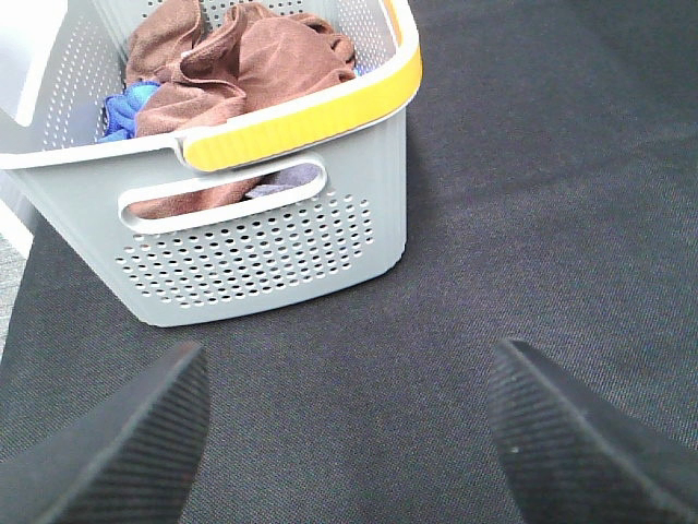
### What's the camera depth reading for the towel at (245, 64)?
526 mm

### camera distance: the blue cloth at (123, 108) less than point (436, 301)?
No

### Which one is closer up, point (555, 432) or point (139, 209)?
Point (555, 432)

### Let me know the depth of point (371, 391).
377 mm

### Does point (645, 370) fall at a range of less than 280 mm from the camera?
No

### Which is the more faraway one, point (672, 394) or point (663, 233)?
Point (663, 233)

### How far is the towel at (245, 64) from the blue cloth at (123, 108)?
121 mm

